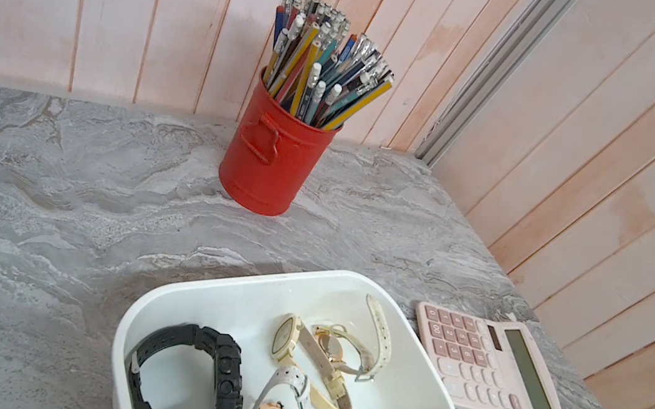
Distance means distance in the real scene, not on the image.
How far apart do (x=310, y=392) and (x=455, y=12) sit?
54.4 cm

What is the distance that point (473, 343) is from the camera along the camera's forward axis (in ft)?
1.538

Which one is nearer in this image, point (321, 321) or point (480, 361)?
point (321, 321)

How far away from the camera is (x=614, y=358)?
0.628 m

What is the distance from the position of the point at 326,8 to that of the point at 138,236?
0.794 ft

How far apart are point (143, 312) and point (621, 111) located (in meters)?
0.684

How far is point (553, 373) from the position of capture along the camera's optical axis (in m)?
0.562

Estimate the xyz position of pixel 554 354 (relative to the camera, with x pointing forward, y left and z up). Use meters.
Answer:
(0.594, -0.313, -0.198)

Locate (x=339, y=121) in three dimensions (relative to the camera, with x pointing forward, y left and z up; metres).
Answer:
(0.402, -0.009, 0.070)

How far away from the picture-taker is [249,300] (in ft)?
1.006

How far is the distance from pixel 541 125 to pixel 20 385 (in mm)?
743

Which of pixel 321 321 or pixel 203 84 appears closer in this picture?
pixel 321 321

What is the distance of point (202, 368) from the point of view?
0.957ft

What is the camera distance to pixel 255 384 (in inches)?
12.15

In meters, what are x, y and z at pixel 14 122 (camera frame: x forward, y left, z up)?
(0.355, 0.276, 0.067)

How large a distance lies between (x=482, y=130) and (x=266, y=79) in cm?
50.6

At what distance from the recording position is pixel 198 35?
1.576 feet

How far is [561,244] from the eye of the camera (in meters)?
0.688

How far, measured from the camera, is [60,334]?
25.9 cm

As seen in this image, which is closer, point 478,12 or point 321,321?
point 321,321

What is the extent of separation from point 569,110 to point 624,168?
0.112 m

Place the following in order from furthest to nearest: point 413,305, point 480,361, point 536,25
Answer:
1. point 536,25
2. point 413,305
3. point 480,361

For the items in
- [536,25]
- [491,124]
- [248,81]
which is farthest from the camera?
[491,124]
